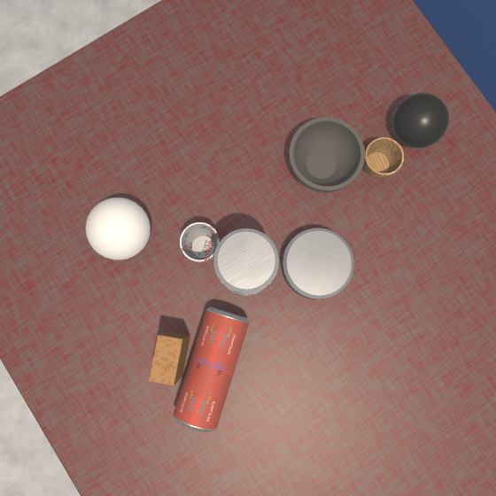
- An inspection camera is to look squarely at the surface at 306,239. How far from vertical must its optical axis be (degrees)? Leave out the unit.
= 1
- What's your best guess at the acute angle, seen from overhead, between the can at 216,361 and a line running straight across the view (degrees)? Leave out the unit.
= 73
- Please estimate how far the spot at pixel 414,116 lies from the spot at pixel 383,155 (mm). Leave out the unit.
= 69
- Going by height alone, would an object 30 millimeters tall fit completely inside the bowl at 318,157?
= yes
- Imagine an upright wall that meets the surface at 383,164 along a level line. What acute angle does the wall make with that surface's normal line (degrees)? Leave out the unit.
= 0
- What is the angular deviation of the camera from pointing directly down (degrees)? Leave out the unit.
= 7
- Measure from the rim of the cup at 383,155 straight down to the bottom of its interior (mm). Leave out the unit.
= 34
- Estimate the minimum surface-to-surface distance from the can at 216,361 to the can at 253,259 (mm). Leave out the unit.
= 24
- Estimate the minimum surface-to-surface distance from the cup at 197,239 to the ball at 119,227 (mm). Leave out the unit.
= 39
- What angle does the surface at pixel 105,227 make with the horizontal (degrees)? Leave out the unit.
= 10
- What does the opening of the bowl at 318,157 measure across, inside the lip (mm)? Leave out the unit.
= 80
